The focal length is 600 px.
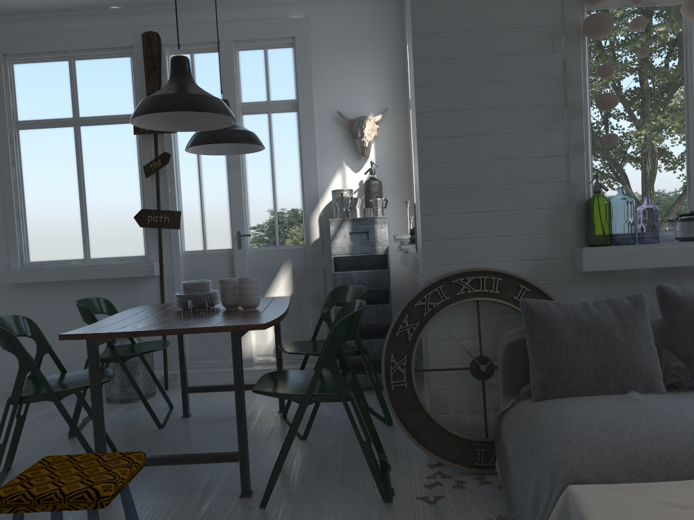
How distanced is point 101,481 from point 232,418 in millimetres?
2631

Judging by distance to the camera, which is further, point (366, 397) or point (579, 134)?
point (366, 397)

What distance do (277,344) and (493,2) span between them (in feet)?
9.30

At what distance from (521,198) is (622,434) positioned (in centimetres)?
156

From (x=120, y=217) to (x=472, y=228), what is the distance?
12.7ft

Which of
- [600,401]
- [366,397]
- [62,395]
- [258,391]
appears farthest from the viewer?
[366,397]

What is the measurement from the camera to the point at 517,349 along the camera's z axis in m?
3.03

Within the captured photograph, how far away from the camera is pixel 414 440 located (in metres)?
3.36

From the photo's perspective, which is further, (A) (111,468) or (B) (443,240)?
(B) (443,240)

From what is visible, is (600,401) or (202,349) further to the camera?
(202,349)

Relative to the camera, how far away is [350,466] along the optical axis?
3.55 m

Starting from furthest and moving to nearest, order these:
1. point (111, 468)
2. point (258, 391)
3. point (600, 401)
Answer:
1. point (258, 391)
2. point (600, 401)
3. point (111, 468)

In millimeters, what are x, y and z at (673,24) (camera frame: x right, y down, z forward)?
(1891, -1428, 3481)

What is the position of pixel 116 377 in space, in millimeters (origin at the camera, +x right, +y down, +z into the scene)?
(-2027, 937, 5277)

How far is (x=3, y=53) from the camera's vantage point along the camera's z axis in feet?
19.1

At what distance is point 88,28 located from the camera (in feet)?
19.0

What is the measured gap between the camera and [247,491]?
320cm

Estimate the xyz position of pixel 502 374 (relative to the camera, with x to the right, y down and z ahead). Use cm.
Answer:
(79, 53, 307)

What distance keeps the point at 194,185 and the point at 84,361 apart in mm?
2079

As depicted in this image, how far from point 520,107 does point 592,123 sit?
0.45m

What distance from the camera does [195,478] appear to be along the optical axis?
11.5 feet

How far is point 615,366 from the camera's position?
2835 millimetres

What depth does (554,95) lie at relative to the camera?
3.45 m
